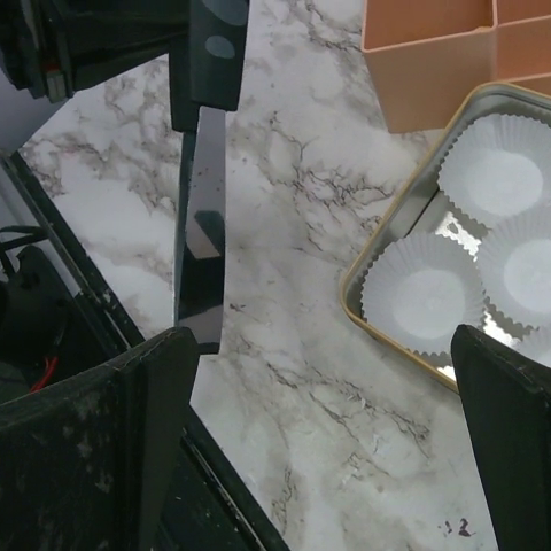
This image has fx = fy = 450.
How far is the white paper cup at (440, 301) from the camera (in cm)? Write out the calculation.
Real size ≈ 7.6 cm
Edges: (377, 259), (476, 325)
Apparent size = √((476 − 377)² + (325 − 259)²) = 119 px
Distance = focal length × real size ÷ apparent size = 450 × 7.6 ÷ 119 = 28.7 cm
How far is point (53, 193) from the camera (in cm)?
47.1
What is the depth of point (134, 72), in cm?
49.5
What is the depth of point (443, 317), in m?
0.300
